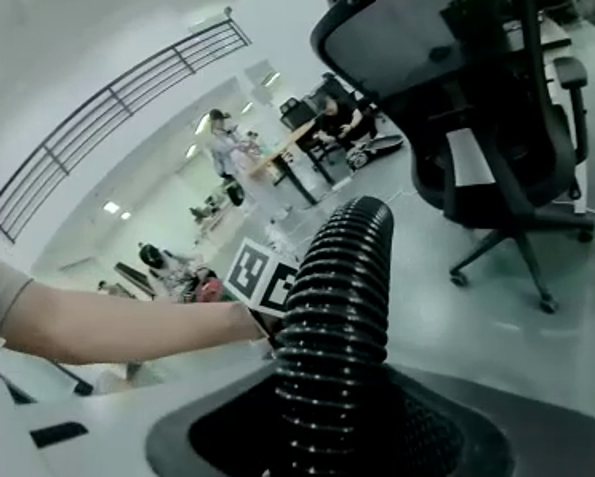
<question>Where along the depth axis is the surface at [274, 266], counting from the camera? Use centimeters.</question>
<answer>Around 25.9cm.</answer>
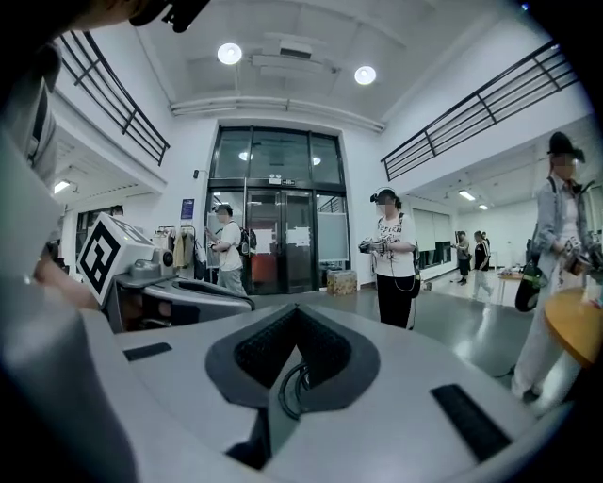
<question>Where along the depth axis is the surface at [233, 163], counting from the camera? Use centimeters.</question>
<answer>Around 333.7cm.</answer>
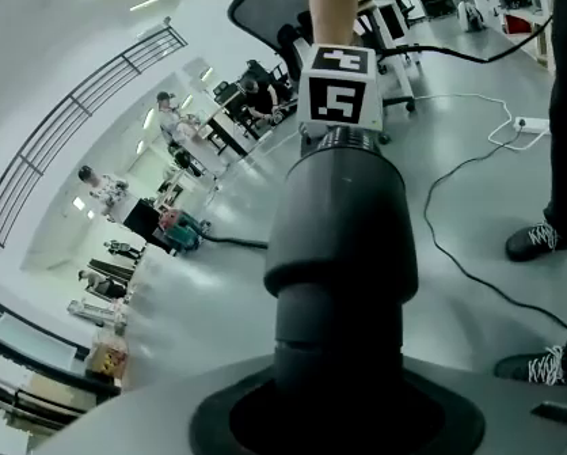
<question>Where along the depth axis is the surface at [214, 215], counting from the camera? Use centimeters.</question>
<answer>Around 243.4cm.</answer>
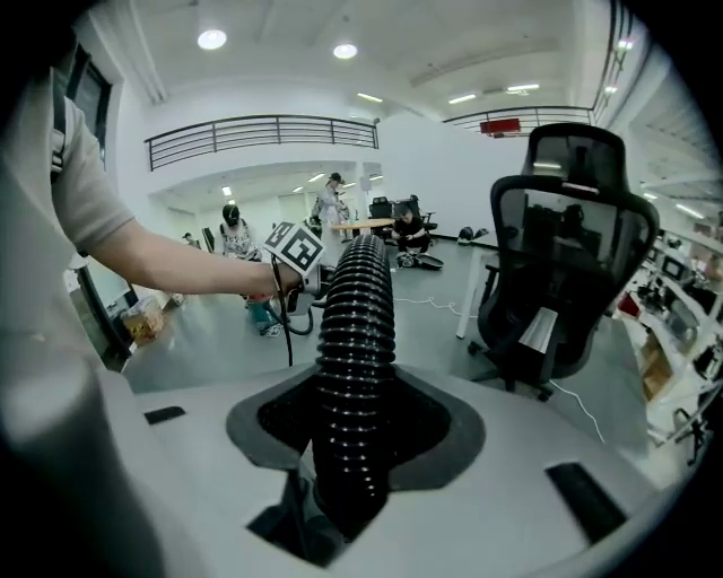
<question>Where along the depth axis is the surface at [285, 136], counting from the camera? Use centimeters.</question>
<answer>Around 327.9cm.</answer>
